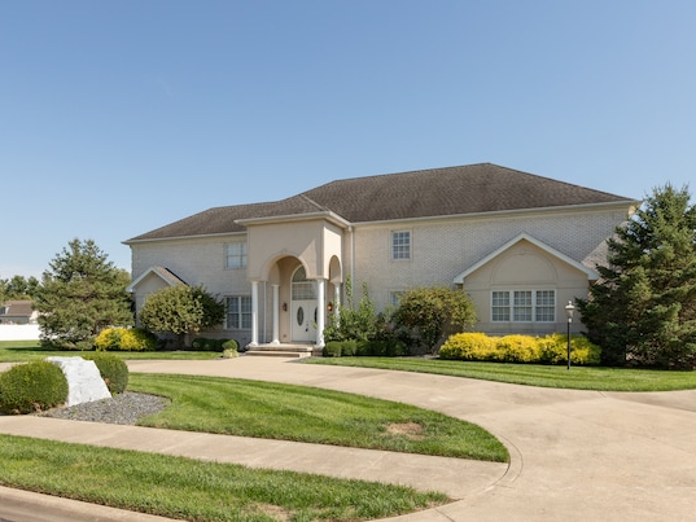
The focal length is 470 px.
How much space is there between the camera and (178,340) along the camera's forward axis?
25380 mm

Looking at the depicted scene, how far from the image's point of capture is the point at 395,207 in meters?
23.6

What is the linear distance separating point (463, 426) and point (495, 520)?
3595 mm

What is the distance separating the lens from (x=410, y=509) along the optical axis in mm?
4601

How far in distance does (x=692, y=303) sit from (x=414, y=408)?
42.3 feet

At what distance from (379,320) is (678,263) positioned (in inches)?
455

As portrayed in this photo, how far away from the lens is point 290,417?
28.2 feet

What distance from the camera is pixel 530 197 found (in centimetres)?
2117

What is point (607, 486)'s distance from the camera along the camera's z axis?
5272mm

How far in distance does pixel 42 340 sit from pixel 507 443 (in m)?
27.9

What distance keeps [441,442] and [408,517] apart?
2610 mm

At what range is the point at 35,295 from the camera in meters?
25.5

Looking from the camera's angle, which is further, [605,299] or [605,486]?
[605,299]

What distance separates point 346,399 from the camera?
1041cm

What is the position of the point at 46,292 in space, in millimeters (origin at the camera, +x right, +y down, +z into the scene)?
(-16408, 1694, 25209)

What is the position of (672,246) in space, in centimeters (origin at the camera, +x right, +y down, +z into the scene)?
(1126, -49, 1666)

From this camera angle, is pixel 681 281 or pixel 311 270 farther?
pixel 311 270

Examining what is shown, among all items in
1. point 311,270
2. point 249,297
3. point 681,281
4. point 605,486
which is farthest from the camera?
point 249,297

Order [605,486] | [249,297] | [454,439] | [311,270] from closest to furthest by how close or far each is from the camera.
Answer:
1. [605,486]
2. [454,439]
3. [311,270]
4. [249,297]

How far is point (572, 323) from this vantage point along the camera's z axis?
63.9 ft

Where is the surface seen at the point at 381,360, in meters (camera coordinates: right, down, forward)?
(1.28, 3.82, 18.07)

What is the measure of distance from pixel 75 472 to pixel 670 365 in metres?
17.9

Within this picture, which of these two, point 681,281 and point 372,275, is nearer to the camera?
point 681,281
